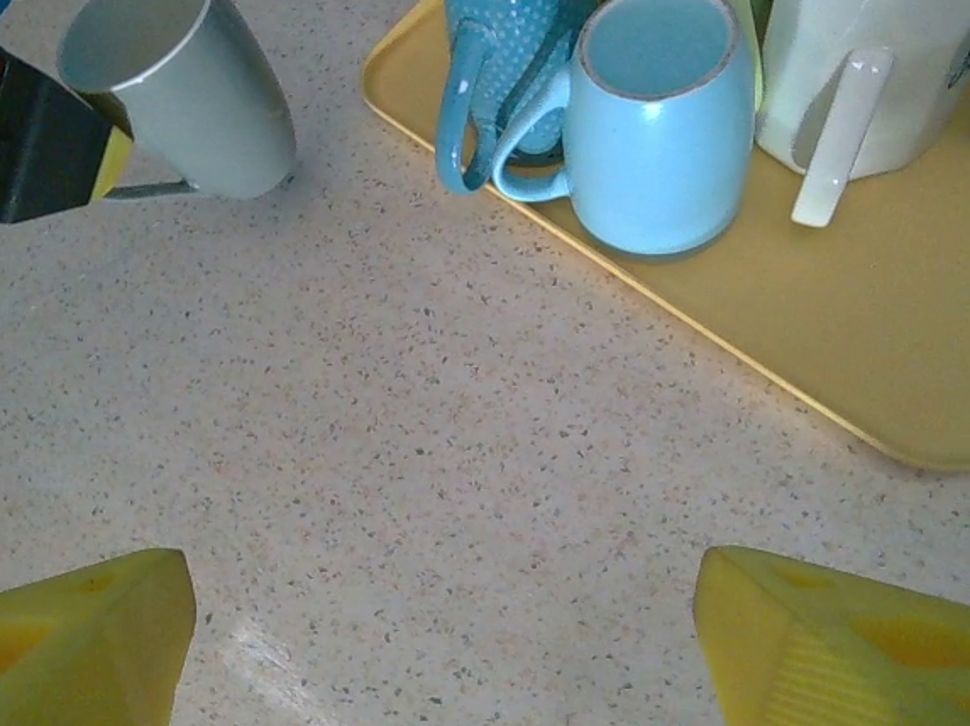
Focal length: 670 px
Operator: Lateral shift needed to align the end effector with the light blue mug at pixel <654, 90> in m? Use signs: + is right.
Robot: +0.077
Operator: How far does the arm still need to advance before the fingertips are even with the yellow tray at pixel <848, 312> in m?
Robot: 0.195
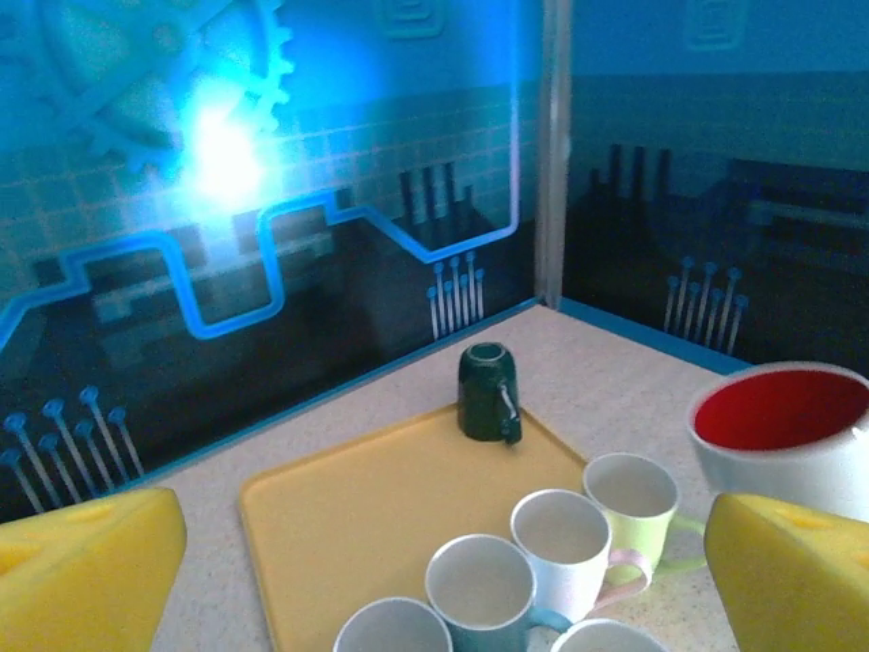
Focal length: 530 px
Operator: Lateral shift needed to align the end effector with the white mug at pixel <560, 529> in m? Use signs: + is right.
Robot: +0.107
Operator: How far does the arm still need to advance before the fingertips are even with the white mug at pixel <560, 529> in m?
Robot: 0.276
